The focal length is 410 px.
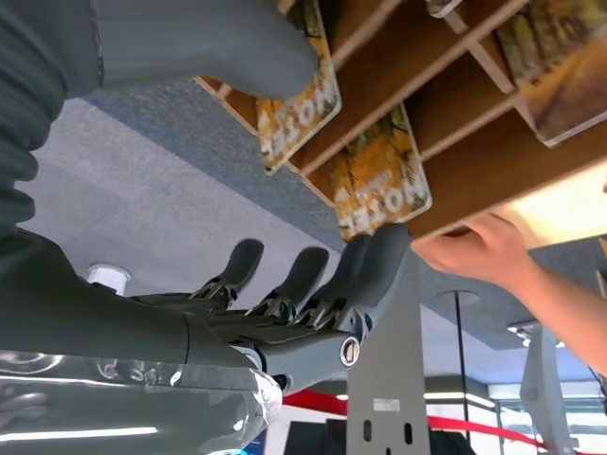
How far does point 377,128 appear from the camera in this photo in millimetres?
189

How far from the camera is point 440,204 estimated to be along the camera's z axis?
184 mm

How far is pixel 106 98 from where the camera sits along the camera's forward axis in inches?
43.27

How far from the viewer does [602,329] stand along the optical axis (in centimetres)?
45.5

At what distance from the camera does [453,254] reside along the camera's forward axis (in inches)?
16.50

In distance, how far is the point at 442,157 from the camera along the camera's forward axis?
0.193 meters

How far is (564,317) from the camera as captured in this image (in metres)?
0.455

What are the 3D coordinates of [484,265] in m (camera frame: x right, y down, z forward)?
(0.192, 0.041, 0.423)

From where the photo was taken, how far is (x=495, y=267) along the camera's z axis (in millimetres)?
425

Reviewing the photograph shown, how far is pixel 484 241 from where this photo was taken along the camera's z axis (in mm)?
411

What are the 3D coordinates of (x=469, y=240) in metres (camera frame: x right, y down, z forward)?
(0.173, 0.013, 0.416)
